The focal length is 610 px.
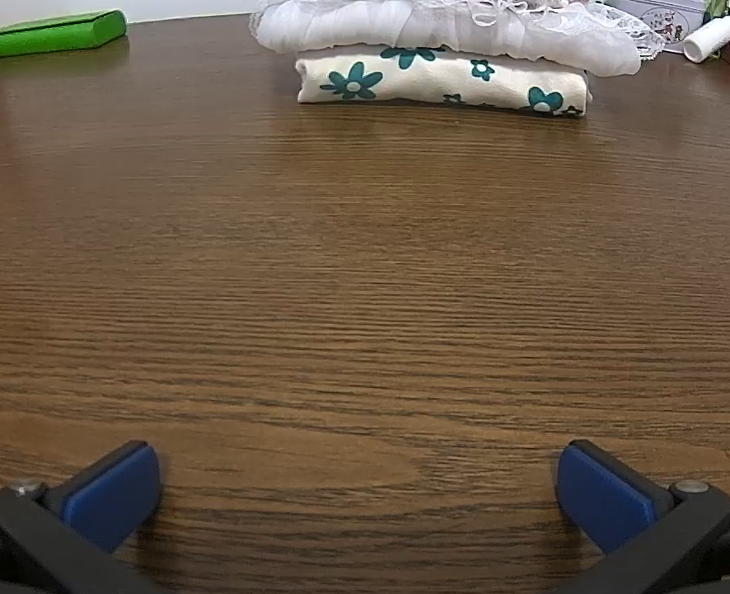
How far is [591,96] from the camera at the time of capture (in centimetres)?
39.1

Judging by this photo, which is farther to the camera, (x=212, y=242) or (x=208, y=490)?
(x=212, y=242)

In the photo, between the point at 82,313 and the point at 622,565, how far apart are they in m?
0.193

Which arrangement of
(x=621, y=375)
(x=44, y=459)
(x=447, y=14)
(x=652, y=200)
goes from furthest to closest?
(x=447, y=14)
(x=652, y=200)
(x=621, y=375)
(x=44, y=459)

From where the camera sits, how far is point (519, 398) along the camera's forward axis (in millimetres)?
173

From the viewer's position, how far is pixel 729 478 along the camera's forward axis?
0.478 feet

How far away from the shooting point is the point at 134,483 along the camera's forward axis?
0.118 meters

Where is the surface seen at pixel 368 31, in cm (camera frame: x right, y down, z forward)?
(0.2, -14.8, 32.0)

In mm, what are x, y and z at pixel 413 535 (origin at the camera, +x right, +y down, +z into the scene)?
(12, 57, 138)

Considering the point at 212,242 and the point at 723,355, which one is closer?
the point at 723,355

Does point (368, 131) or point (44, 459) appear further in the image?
point (368, 131)

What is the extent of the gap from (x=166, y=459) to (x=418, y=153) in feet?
0.675

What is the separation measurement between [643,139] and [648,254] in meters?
0.137

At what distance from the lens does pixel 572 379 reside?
0.179 metres

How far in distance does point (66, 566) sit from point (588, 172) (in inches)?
11.51

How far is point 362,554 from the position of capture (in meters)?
0.134

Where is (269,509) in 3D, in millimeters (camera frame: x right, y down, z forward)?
(-24, 52, 143)

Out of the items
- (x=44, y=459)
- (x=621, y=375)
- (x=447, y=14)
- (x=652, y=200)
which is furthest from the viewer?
(x=447, y=14)

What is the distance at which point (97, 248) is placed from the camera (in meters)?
0.236

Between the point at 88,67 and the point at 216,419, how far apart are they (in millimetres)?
424

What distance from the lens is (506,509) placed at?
0.143 meters

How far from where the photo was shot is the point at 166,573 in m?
0.128
